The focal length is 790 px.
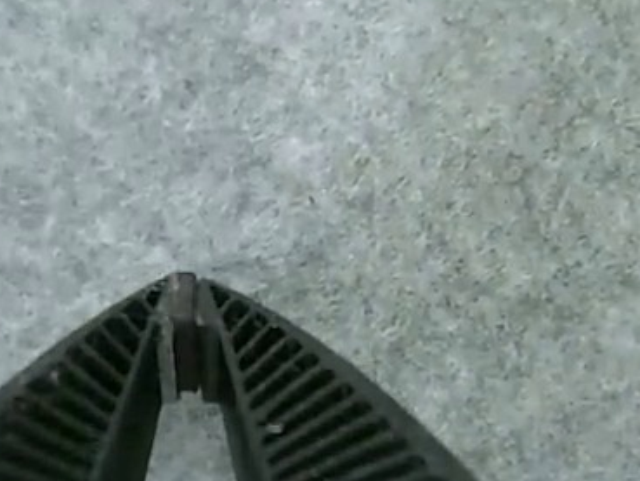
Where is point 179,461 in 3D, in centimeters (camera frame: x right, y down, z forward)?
(-2.4, 3.7, 13.6)

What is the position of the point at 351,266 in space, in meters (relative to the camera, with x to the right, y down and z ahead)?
(0.005, 0.004, 0.140)

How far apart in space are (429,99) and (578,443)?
0.07m

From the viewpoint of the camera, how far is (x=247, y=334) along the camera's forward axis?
116 millimetres

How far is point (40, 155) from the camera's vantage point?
4.78 inches

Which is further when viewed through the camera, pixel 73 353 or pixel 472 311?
pixel 472 311

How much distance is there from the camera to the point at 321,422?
96 mm

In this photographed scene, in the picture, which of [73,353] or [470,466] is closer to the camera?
[73,353]

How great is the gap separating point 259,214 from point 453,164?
0.04 metres

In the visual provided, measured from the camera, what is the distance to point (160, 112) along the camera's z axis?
126 millimetres

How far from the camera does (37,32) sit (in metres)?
0.12

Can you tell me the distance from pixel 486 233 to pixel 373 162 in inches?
0.99

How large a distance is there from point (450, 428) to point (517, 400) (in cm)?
1.4

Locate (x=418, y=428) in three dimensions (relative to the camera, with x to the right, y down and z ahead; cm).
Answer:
(1.1, 2.1, 9.5)

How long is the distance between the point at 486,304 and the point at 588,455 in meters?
0.04

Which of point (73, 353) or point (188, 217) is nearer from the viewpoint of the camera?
point (73, 353)

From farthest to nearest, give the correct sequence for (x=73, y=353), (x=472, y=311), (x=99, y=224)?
(x=472, y=311) → (x=99, y=224) → (x=73, y=353)

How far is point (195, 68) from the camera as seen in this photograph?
126 millimetres

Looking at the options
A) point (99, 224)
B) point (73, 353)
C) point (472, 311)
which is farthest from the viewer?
point (472, 311)

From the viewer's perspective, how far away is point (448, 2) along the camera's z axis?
0.453 ft

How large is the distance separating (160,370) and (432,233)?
0.06 meters

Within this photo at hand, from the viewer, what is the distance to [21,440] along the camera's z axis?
0.297 ft

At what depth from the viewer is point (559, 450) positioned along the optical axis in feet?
0.52
